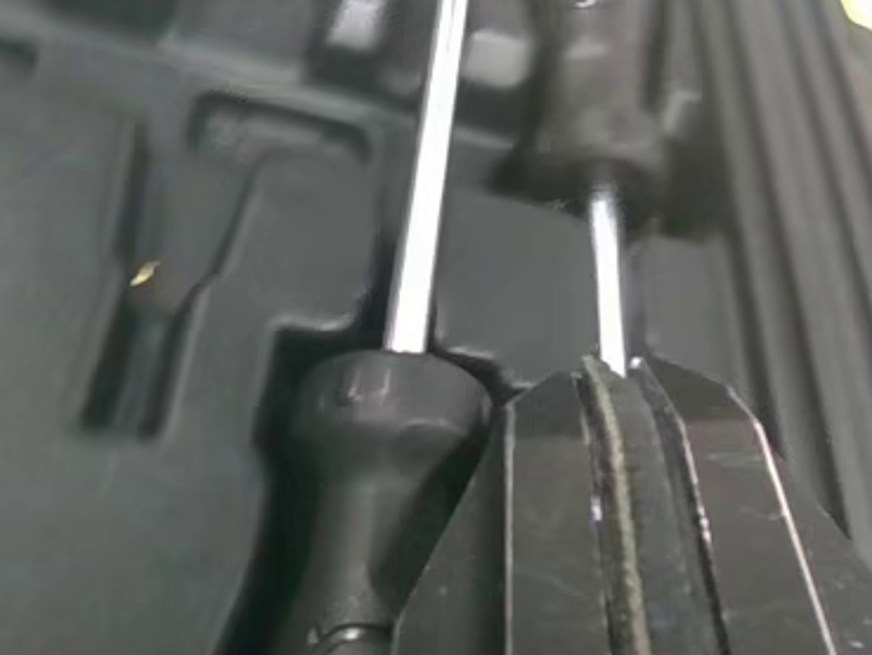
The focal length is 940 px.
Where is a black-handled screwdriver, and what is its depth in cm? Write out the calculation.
Position in the image: (386, 424)
Endpoints: (300, 386), (478, 436)
Span in pixels = sqrt((478 - 300)**2 + (436 - 386)**2) = 185 px
Actual span ~ 2.0 cm
Depth = focal length * actual span / span in pixels = 940 * 2.0 / 185 = 10.2 cm
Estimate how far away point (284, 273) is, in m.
0.104
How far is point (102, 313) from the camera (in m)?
0.093
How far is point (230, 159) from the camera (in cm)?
11.5
